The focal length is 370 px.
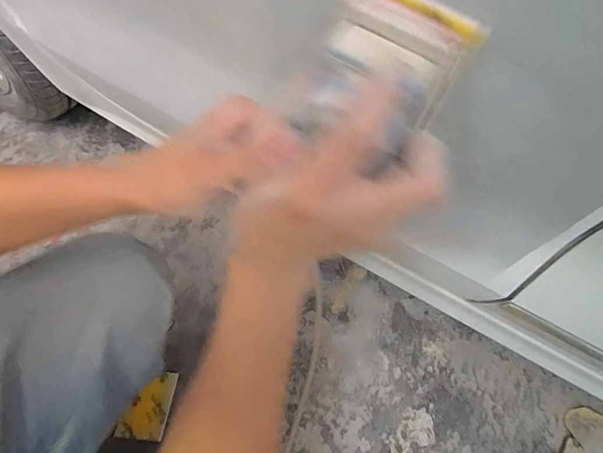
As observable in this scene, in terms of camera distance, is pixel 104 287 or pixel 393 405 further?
pixel 393 405

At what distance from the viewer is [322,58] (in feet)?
0.644

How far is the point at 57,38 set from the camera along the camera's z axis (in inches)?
17.97

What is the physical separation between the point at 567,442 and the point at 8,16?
104.5cm

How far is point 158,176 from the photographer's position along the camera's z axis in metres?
0.232

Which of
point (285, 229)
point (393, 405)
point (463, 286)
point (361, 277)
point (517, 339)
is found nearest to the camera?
point (285, 229)

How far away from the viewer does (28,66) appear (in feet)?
2.214

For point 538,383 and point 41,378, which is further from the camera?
point 538,383

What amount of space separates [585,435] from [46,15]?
98.4 centimetres

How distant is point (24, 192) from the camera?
241mm

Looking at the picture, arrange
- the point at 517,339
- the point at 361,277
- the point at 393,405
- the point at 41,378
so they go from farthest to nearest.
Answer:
the point at 361,277 > the point at 393,405 > the point at 517,339 > the point at 41,378

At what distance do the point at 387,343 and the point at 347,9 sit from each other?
0.618m

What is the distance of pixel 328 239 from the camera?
0.684 ft

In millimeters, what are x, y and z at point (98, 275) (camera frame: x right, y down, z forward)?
(-195, 46, 375)

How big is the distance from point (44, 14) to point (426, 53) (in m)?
0.466

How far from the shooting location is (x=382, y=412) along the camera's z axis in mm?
648

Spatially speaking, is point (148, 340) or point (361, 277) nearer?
point (148, 340)

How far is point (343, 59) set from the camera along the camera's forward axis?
0.194m

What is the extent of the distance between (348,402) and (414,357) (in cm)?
14.3

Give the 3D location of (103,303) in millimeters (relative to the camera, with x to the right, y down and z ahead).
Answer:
(-186, 72, 366)

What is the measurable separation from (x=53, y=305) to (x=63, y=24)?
314 millimetres

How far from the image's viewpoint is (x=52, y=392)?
13.44 inches

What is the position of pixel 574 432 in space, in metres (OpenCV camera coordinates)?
(0.457, 0.342, 0.614)
